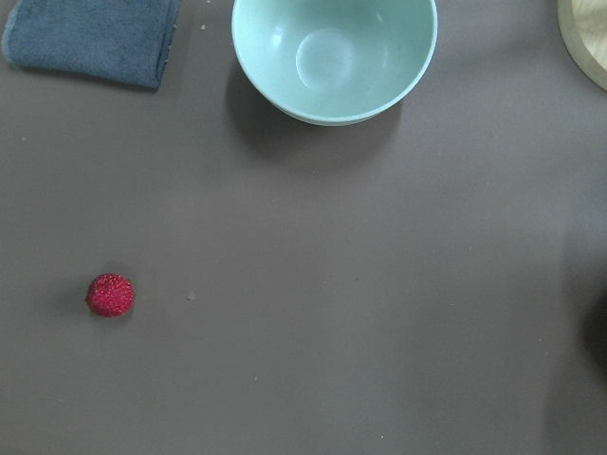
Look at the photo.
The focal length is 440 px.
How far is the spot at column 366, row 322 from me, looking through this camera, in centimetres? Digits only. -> 32
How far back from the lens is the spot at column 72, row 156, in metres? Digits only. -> 0.34
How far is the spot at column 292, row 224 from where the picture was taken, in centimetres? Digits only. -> 33
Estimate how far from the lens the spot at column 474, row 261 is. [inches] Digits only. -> 13
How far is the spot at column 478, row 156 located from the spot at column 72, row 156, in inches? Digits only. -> 12
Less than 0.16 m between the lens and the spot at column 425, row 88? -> no
